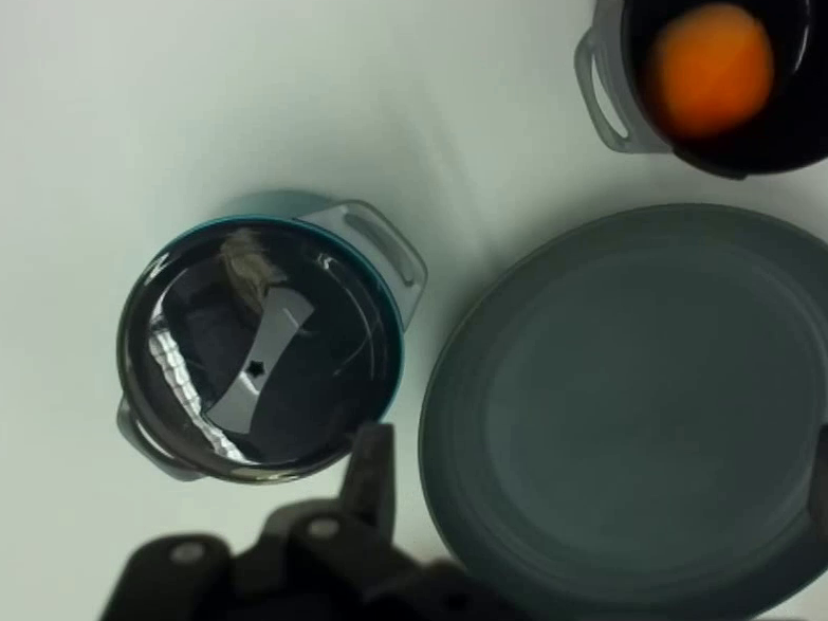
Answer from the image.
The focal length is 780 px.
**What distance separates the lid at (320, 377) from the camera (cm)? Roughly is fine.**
It's about 32 cm away.

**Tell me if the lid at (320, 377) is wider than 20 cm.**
no

